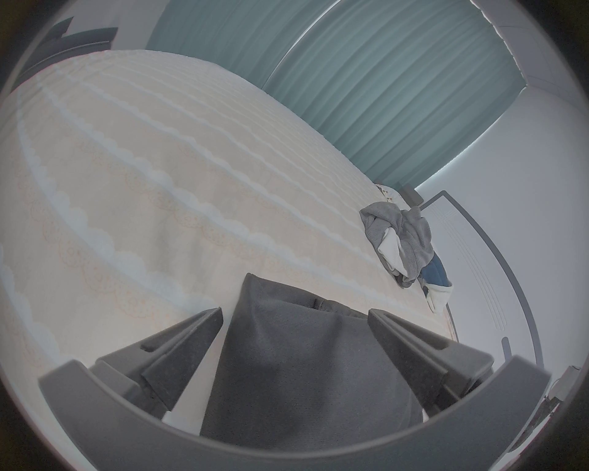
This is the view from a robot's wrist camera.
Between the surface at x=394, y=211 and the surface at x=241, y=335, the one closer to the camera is the surface at x=241, y=335.
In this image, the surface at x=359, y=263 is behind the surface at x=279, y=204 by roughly 4.7 cm.
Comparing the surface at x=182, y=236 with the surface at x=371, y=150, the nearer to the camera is the surface at x=182, y=236.
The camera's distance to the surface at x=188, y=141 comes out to 16.1 cm.
